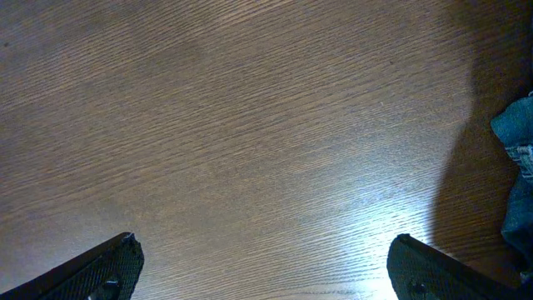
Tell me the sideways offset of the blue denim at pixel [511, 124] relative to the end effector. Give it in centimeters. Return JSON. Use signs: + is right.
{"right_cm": 20.4}
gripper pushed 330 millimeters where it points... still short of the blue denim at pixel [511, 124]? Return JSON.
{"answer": false}
